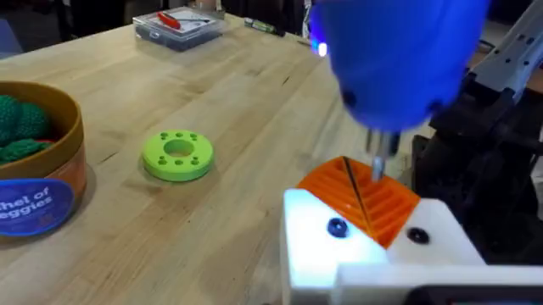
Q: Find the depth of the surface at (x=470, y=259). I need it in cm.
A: 10.8 centimeters.
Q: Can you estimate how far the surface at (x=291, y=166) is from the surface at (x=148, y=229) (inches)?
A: 8.2 inches.
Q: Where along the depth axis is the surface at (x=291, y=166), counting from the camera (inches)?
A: 17.4 inches.
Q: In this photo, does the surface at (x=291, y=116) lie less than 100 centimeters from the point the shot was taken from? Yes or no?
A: Yes.
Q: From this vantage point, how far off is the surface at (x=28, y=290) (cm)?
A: 25.2 centimeters.
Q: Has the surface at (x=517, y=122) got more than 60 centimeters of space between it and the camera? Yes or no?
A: No.
